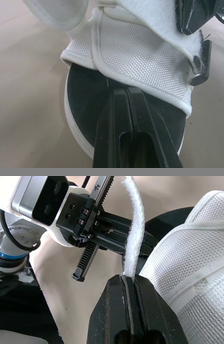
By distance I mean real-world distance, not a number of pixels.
range the spot at (148, 184) to the spot at (208, 319):
17.0 centimeters.
more remote of the spot at (148, 184) and the spot at (92, 241):
The spot at (148, 184).
deeper object, the spot at (110, 229) vs the spot at (32, 240):
The spot at (32, 240).
spatial distance the spot at (32, 240) to the spot at (0, 204):
10.5 centimeters.
distance between the spot at (92, 241) and the spot at (179, 185):
10.6 centimeters.
camera proximity the spot at (0, 204) vs the spot at (179, 185):
The spot at (0, 204).
